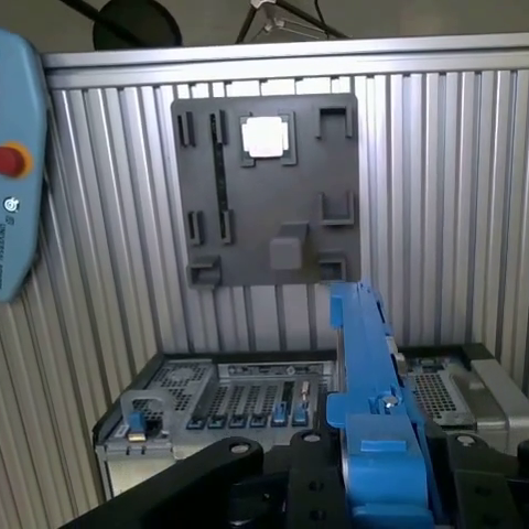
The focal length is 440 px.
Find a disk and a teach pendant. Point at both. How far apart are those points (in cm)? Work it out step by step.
Disk: at (367, 354), depth: about 17.2 cm
Teach pendant: at (2, 165), depth: about 43.8 cm
Gap across the image: about 37.3 cm
Depth gap = 43.8 - 17.2 = 26.6 cm
Distance = sqrt(gap across the image^2 + depth gap^2) = sqrt(37.3^2 + 26.6^2) = 45.8 cm
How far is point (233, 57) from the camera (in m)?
0.477
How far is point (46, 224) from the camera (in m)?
0.506
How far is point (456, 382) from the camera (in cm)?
48.2
